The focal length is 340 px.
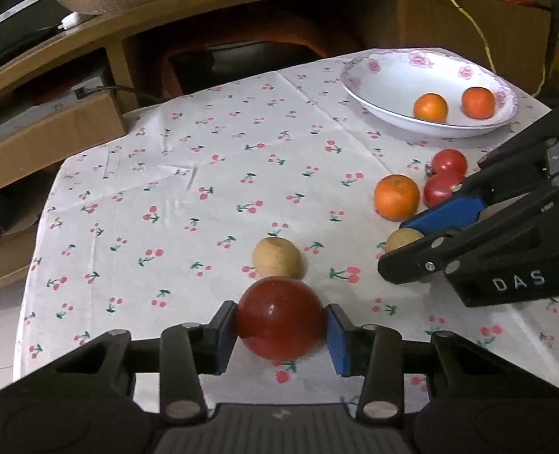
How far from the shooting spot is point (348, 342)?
0.106 meters

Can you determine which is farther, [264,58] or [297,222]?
[264,58]

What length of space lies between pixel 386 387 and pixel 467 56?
622 mm

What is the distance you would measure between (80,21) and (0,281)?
1.461ft

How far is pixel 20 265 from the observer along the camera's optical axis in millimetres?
423

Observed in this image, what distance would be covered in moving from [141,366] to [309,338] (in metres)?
0.073

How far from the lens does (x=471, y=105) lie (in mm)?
271

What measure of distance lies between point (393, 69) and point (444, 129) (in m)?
0.151

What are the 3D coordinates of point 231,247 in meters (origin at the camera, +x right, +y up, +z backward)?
(-0.031, -0.013, -0.218)

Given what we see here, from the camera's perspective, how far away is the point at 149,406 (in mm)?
145

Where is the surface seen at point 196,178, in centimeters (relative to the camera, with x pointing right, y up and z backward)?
(-6.9, 4.1, -27.3)

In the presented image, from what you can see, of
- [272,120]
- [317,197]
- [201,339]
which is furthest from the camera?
[272,120]

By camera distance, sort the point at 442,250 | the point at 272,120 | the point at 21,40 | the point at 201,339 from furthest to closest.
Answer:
the point at 21,40
the point at 272,120
the point at 442,250
the point at 201,339

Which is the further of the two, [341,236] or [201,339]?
[341,236]

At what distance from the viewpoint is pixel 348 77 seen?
0.315 m

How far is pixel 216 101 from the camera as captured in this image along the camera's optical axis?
0.372 metres

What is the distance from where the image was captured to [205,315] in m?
0.184

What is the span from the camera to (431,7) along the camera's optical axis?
409 millimetres

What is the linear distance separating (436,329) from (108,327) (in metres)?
0.192

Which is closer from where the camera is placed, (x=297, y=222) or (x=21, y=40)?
(x=297, y=222)

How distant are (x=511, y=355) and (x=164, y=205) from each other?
0.260 m

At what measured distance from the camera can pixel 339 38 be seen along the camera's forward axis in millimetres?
535

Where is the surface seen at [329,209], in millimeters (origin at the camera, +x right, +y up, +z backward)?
(35, 12, -233)
